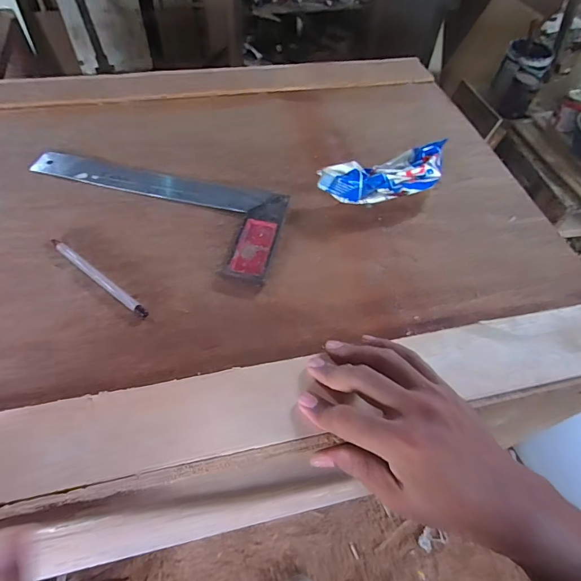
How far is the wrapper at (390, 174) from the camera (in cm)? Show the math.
Opposite edges: (317, 187), (442, 158)
True span across the view ≈ 14.9 cm
Apparent span = sqrt((442 - 317)^2 + (187 - 158)^2) = 128 px
Focal length ≈ 390 px
Distance from the camera = focal length * true span / apparent span = 390 * 14.9 / 128 = 45.4 cm
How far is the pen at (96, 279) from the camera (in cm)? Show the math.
Opposite edges: (51, 240), (146, 316)
True span across the view ≈ 11.5 cm
Apparent span = sqrt((146 - 51)^2 + (316 - 240)^2) = 122 px
Distance from the camera = focal length * true span / apparent span = 390 * 11.5 / 122 = 36.8 cm
